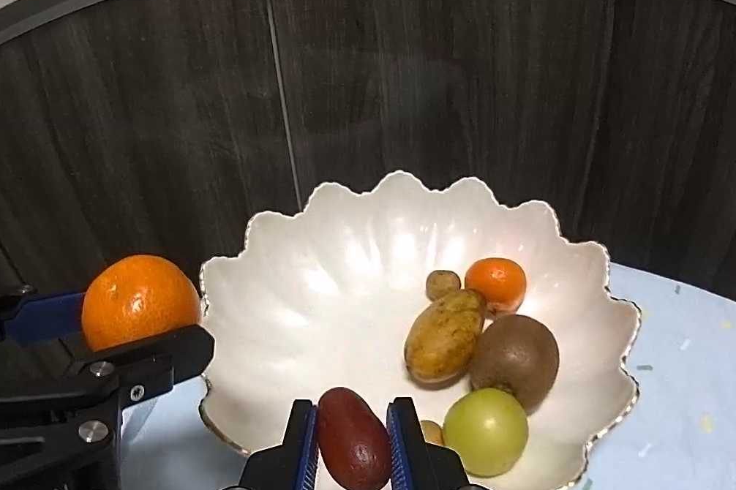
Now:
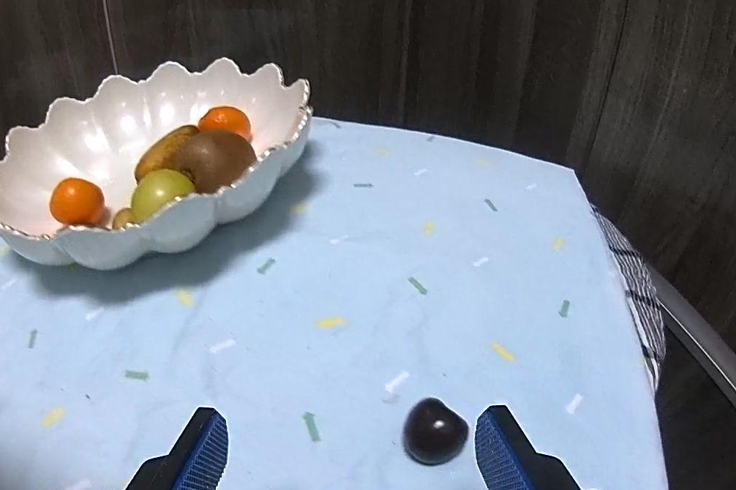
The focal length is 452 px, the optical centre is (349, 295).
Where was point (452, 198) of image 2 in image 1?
[717, 381]
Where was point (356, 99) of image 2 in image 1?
[543, 186]
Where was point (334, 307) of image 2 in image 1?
out of view
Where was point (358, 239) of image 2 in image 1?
[659, 446]
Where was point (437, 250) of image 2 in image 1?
[719, 454]
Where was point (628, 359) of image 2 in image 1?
out of view
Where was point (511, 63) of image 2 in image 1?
[729, 188]
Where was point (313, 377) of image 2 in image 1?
out of view
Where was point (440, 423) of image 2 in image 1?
out of view
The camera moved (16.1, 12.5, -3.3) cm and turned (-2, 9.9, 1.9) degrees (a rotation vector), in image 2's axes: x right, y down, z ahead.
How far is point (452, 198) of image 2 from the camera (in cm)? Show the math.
Match in image 1: (717, 381)
Lens distortion: too large to triangulate
Estimated depth ≈ 34.3 cm
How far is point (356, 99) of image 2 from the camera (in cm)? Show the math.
Match in image 1: (543, 186)
Lens distortion: too large to triangulate
Estimated depth ≈ 67.9 cm
